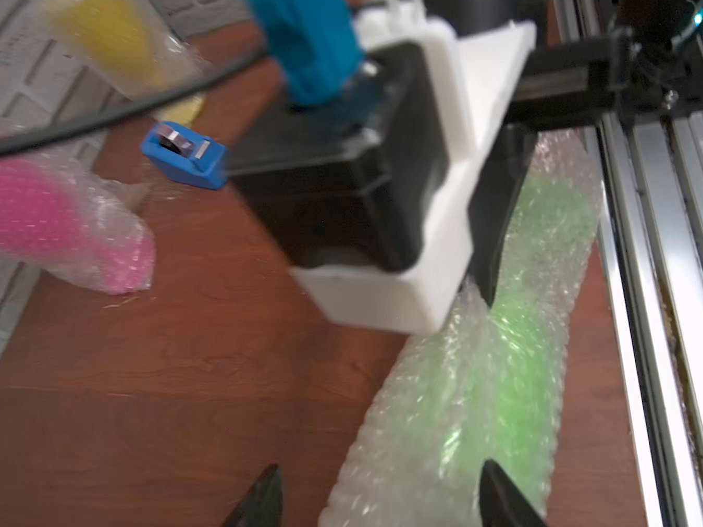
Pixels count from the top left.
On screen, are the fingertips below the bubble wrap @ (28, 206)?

yes

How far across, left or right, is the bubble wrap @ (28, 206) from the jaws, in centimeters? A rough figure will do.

33 cm to the left

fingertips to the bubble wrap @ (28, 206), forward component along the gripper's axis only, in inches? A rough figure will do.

10 in

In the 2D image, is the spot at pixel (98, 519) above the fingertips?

no

